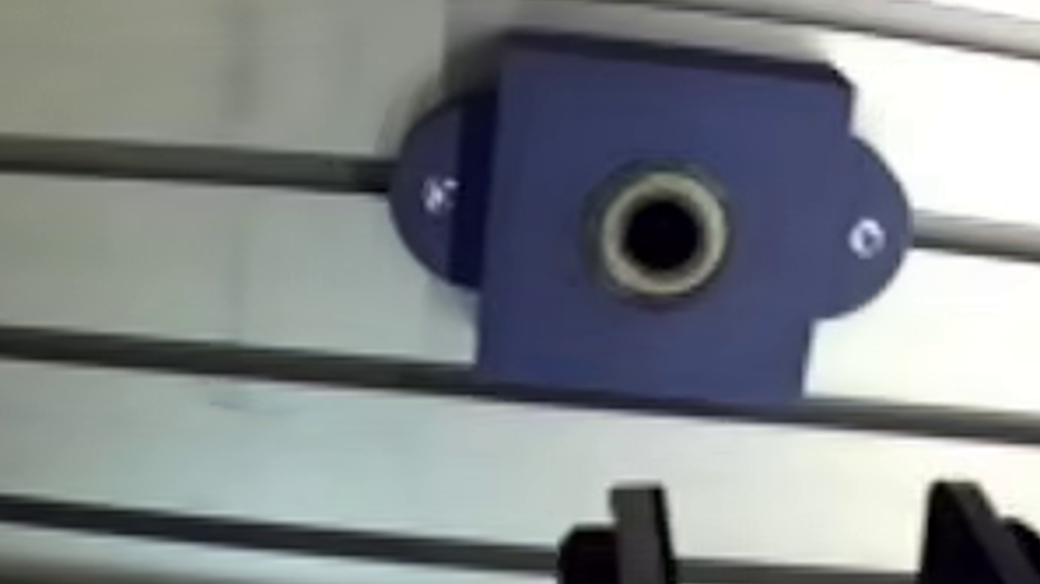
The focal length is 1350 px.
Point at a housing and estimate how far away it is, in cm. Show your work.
Pixel: (551, 295)
Opposite edges: (389, 192), (904, 252)
Size in pixels = √((904 - 389)² + (252 - 192)²) = 518 px
Physical size ≈ 11.8 cm
Depth = focal length · physical size / size in pixels = 1350 · 11.8 / 518 = 30.8 cm
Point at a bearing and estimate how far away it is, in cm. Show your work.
Pixel: (663, 190)
Opposite edges: (597, 232), (726, 232)
Size in pixels = 726 - 597 = 129 px
Physical size ≈ 2.8 cm
Depth = focal length · physical size / size in pixels = 1350 · 2.8 / 129 = 29.3 cm
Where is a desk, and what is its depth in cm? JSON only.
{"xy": [138, 117], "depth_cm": 29.6}
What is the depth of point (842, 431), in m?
0.336
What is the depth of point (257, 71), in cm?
29.3
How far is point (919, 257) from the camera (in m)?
0.315
